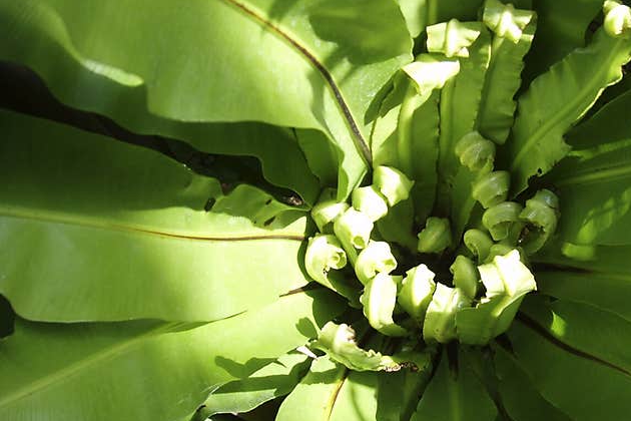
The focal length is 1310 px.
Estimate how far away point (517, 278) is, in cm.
90.6
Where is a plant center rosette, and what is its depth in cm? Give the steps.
Location: (444, 198)
Opposite edges: (363, 370), (528, 12)
Span in the image = √((528 - 363)² + (370 - 12)²) = 394 px
Physical span ≈ 29.3 cm
Depth = focal length · physical span / span in the image = 1310 · 29.3 / 394 = 97.4 cm
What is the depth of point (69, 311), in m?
0.879
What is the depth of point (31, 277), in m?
0.871
